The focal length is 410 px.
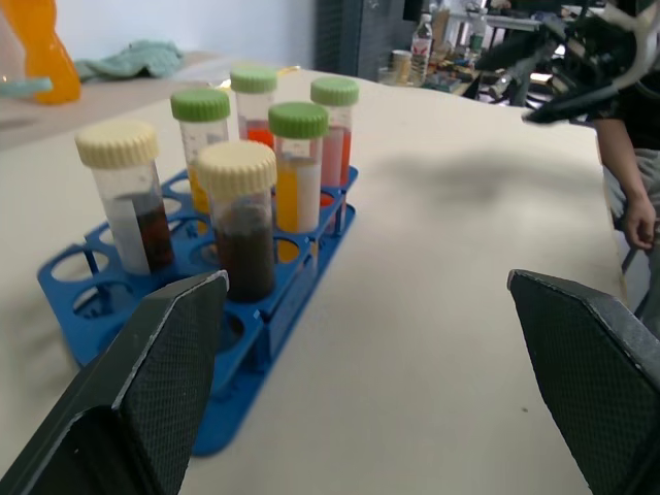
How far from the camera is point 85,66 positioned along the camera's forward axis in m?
0.658

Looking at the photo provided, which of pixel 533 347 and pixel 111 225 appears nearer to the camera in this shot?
pixel 533 347

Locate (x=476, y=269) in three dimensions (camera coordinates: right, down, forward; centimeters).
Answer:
(11.1, 1.6, 31.1)

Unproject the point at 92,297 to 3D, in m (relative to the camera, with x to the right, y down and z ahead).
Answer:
(-0.131, 0.027, 0.222)

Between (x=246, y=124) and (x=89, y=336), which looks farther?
(x=246, y=124)

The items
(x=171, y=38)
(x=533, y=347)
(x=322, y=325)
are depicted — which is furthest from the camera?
(x=171, y=38)

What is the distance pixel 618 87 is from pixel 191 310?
382 millimetres

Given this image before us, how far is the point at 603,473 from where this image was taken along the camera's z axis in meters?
0.066

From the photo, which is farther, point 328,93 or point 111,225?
point 328,93

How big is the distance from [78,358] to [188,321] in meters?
0.131

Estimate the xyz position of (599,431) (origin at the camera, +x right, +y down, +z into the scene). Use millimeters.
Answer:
(45, 30, 67)

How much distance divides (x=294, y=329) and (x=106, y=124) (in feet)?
0.490

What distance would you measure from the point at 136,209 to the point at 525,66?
1.140 ft

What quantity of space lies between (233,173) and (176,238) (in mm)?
110

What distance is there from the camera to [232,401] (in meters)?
0.201

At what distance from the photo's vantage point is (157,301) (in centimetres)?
7.4

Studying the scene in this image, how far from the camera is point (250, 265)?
0.198 meters

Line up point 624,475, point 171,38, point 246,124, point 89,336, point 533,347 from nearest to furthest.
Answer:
point 624,475
point 533,347
point 89,336
point 246,124
point 171,38

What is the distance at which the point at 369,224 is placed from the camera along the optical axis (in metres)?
0.355

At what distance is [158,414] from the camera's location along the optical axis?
64 mm

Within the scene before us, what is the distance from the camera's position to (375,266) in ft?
1.010

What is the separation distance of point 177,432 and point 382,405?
6.18 inches

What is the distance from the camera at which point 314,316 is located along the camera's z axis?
0.853ft
